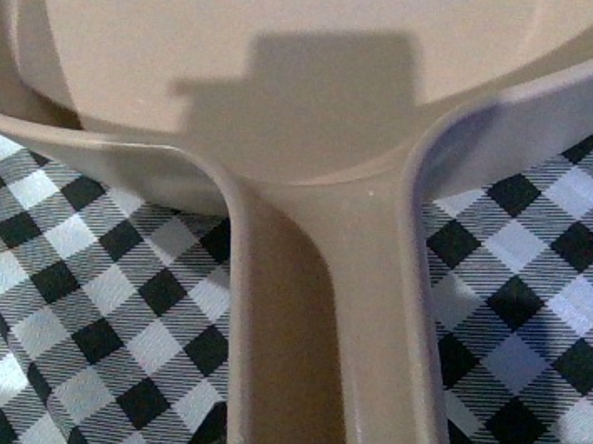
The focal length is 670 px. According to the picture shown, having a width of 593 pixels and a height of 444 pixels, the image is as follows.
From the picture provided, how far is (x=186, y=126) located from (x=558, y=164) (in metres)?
0.094

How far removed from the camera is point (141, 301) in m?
0.165

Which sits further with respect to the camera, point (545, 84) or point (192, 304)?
point (192, 304)

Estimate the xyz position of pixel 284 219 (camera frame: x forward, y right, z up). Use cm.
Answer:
(11.1, -0.2, 0.0)

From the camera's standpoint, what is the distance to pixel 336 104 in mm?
173

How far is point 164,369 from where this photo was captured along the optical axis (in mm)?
157

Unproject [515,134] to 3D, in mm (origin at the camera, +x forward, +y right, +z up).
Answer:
(114, 36, 14)

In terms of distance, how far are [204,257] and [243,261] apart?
7.2 cm

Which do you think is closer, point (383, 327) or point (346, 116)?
point (383, 327)

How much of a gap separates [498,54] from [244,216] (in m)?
0.097

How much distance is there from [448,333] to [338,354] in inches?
2.47

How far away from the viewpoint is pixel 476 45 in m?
0.172

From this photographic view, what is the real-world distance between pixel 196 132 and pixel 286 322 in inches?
3.52

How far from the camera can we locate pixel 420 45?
17.6 centimetres

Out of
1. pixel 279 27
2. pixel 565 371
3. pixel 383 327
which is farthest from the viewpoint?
pixel 279 27

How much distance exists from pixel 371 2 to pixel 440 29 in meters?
0.021

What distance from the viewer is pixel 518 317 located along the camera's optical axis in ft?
0.508

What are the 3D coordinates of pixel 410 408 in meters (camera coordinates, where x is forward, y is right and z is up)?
(0.085, 0.015, -0.024)

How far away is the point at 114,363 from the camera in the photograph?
15.8cm

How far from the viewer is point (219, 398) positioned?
0.505 ft

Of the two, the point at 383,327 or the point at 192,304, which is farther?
the point at 192,304

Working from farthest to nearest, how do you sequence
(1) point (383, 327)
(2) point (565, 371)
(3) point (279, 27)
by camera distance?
1. (3) point (279, 27)
2. (2) point (565, 371)
3. (1) point (383, 327)

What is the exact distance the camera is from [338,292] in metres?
0.104
